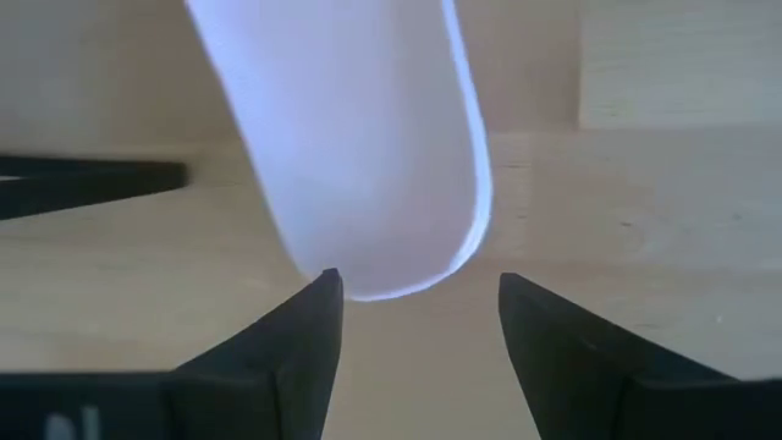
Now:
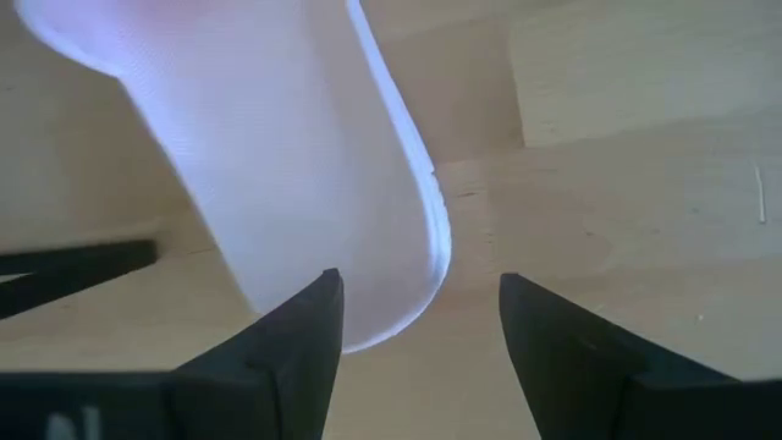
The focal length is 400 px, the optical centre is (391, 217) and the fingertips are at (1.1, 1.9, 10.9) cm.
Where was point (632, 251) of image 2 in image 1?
[662, 246]
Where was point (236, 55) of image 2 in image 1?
out of view
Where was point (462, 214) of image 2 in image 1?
[504, 185]
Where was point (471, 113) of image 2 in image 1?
[532, 86]
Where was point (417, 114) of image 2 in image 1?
[477, 79]
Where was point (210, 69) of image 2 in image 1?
out of view
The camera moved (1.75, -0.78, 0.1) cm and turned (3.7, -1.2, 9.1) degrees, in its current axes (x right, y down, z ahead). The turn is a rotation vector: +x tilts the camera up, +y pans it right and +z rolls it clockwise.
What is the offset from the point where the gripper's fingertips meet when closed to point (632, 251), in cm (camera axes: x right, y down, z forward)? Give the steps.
Match in image 1: (662, 246)
Lens distortion: small
With the camera's turn undone = (662, 246) rotated by (-3.7, 1.2, -9.1) degrees = (679, 228)
Parallax in x = 679 − 632 = 47 px
Pixels from centre = 679 − 391 = 288 px
Depth = (focal length × move right − pixels from centre × move ahead) ÷ parallax = (400 × 1.75 − 288 × 0.1) ÷ 47 = (700 − 28.8) ÷ 47 = 671.2 ÷ 47 = 14.3 cm
Right of the camera = (x − centre x) × depth ÷ focal length = (632 − 391) × 14.3 ÷ 400 = 8.6 cm
Down from the camera = (y − centre y) × depth ÷ focal length = (251 − 217) × 14.3 ÷ 400 = 1.2 cm
Offset = (right, down, depth) − fingertips = (8.6, 1.2, 14.3) − (1.1, 1.9, 10.9) = (7.5, -0.7, 3.4) cm
Between the fingers? no
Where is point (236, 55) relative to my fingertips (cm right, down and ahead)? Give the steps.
Match in image 1: out of view, so can't triangulate
Depth by eye ≈ 15.6 cm
Right of the camera = (x − centre x) × depth ÷ focal length = (236 − 391) × 15.6 ÷ 400 = -6.0 cm
Down from the camera = (y − centre y) × depth ÷ focal length = (55 − 217) × 15.6 ÷ 400 = -6.3 cm
Offset = (right, down, depth) − fingertips = (-6.0, -6.3, 15.6) − (1.1, 1.9, 10.9) = (-7.1, -8.2, 4.7) cm
Between the fingers? no
